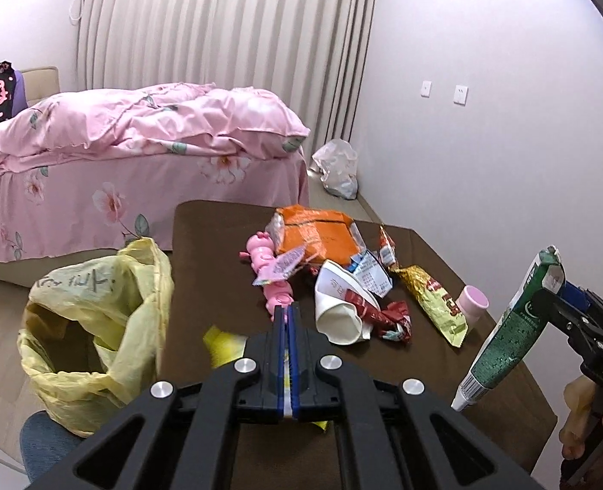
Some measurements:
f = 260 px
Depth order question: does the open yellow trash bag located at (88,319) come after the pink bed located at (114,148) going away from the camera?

No.

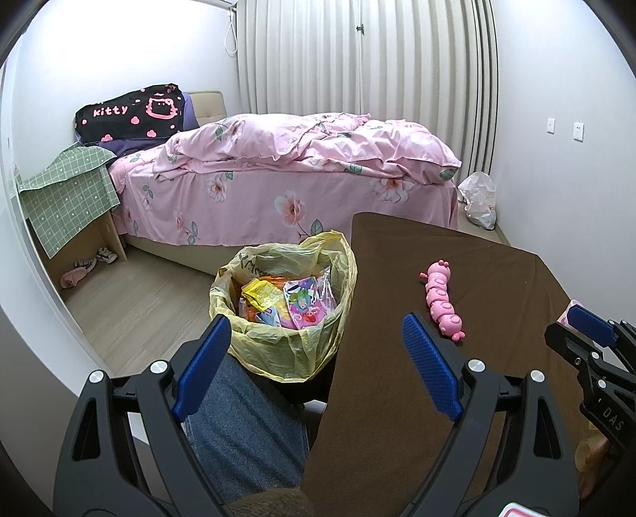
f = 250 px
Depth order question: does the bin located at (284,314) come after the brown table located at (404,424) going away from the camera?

Yes.

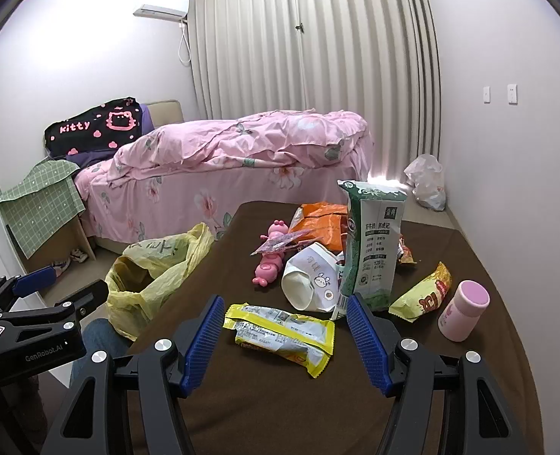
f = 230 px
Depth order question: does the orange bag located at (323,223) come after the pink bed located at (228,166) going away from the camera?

No.

